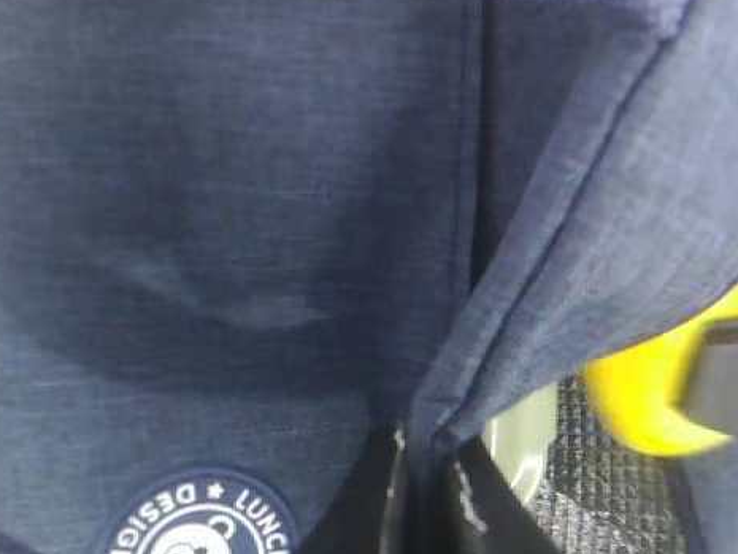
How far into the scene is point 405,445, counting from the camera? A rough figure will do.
0.11 metres.
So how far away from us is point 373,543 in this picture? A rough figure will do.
I'd say 0.08 metres.
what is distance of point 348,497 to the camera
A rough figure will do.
It's about 0.09 metres away.
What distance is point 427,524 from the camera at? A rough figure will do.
The camera is 0.10 metres from point 427,524.
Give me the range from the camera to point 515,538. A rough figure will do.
The camera is 0.08 metres from point 515,538.
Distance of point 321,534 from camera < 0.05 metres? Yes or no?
no
